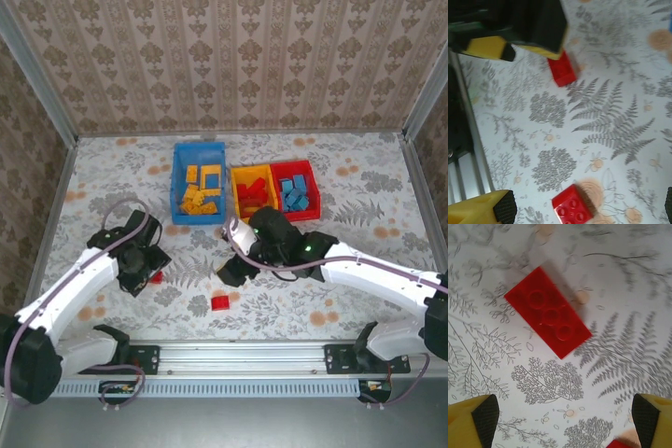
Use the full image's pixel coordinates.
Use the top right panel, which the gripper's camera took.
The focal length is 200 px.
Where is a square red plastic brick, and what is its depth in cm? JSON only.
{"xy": [571, 210], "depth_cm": 22.7}
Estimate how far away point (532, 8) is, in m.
0.163
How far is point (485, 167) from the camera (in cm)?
29.4
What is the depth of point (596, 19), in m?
0.349
